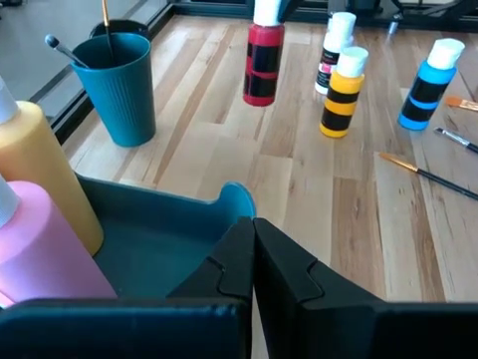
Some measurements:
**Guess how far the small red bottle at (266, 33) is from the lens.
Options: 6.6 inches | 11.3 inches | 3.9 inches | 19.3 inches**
11.3 inches

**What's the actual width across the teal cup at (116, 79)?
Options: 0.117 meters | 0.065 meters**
0.065 meters

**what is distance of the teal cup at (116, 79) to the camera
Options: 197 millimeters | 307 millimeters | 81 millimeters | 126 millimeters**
307 millimeters

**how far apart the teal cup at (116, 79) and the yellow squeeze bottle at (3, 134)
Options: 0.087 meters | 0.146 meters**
0.146 meters

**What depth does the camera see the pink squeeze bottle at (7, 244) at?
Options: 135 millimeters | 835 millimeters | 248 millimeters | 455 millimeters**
135 millimeters

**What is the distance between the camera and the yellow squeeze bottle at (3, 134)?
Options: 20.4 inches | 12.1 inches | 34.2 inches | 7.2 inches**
7.2 inches

